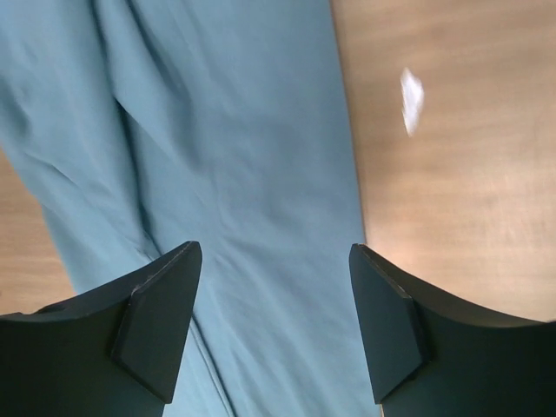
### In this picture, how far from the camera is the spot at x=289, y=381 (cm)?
That's 26.0 centimetres.

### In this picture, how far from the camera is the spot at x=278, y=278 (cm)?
That's 23.6 centimetres.

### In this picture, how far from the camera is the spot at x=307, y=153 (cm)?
That's 20.6 centimetres.

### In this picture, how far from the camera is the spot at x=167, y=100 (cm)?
That's 23.0 centimetres.

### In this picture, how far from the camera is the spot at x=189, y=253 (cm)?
That's 13.1 centimetres.

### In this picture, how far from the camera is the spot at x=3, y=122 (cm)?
That's 29.3 centimetres.

